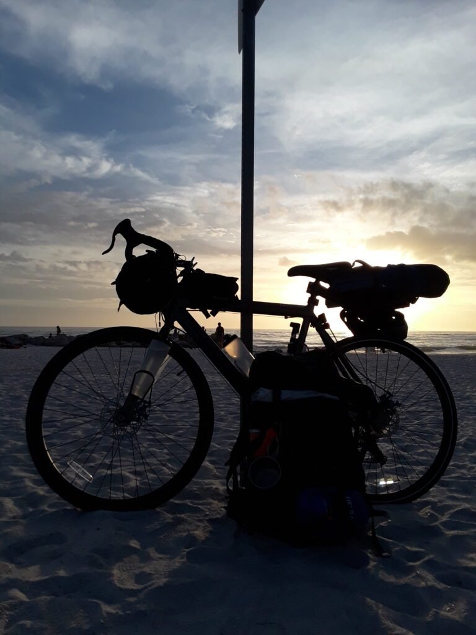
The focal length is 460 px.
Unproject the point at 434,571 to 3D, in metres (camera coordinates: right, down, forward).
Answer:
(0.95, 1.23, 2.24)

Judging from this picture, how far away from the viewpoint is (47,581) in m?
2.09

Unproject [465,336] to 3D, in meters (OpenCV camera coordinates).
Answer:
(34.13, 2.83, 69.44)

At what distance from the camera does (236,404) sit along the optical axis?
714 cm

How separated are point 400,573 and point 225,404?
4.98 meters

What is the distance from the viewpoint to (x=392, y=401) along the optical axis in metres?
2.92

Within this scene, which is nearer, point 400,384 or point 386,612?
point 386,612

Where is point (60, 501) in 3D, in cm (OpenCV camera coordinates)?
(-117, 121, 304)

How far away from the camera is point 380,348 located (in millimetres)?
3094

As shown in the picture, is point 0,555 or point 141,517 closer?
point 0,555

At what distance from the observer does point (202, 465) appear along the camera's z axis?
3908 mm

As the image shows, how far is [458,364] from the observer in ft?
58.2

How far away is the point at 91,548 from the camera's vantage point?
238cm

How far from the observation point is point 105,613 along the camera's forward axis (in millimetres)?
1862

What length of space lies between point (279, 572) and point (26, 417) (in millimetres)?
1721

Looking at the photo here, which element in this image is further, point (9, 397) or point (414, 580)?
point (9, 397)

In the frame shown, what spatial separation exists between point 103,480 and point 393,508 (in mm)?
2043

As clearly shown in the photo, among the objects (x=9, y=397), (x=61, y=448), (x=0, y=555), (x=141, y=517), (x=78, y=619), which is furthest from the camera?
(x=9, y=397)

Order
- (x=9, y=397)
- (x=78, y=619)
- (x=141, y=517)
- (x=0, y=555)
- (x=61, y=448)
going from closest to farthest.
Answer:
(x=78, y=619) → (x=0, y=555) → (x=141, y=517) → (x=61, y=448) → (x=9, y=397)

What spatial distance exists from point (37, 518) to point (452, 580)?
2288 mm

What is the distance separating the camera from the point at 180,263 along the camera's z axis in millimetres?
2992

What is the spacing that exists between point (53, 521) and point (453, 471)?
310 centimetres

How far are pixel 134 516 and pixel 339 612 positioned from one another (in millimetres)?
1374
